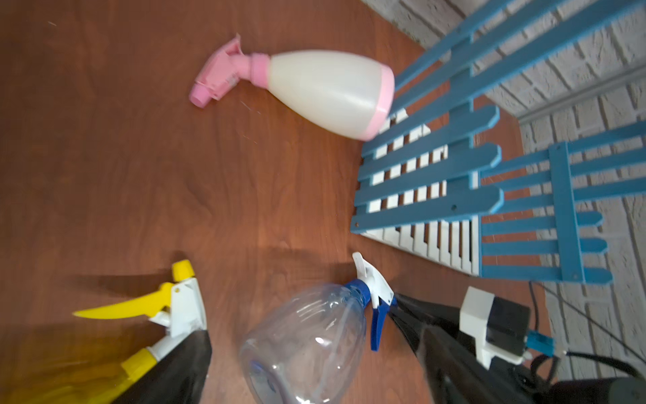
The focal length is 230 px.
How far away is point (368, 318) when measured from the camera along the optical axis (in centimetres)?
29.6

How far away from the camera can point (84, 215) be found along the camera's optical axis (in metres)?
0.177

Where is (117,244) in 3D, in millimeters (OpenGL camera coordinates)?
(-163, -27, -184)

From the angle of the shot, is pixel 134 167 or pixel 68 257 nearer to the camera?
pixel 68 257

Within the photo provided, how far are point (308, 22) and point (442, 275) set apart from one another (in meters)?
0.425

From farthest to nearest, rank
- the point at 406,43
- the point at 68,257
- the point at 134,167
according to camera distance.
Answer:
the point at 406,43 > the point at 134,167 > the point at 68,257

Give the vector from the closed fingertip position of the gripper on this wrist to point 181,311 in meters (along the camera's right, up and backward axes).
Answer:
(-0.110, -0.027, -0.088)

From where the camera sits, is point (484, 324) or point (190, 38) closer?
point (484, 324)

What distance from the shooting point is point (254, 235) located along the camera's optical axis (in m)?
0.240

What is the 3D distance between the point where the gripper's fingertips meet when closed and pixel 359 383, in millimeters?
241

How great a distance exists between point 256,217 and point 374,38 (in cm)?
36.0

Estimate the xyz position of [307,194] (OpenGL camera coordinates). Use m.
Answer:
(-0.013, 0.016, -0.279)

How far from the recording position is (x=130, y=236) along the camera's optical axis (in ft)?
0.621

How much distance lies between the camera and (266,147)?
26.2 centimetres

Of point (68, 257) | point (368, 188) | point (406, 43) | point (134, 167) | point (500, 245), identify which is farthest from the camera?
point (406, 43)

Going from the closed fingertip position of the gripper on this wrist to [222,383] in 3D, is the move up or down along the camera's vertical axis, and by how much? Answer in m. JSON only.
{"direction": "down", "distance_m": 0.098}

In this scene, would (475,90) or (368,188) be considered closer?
(475,90)

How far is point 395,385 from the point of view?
0.995 ft

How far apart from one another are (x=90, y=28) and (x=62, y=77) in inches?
1.98

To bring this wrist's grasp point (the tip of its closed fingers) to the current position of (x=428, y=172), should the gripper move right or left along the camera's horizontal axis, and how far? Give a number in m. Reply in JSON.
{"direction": "right", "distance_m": 0.108}

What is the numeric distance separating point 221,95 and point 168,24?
82 mm

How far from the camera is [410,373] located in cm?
31.9

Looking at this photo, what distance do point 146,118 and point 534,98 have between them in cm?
92.6

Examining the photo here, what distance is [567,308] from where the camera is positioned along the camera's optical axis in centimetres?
59.1

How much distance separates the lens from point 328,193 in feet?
0.967

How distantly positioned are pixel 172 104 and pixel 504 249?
1.699 ft

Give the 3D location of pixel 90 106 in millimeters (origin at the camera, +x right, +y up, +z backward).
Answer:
(-190, 81, -189)
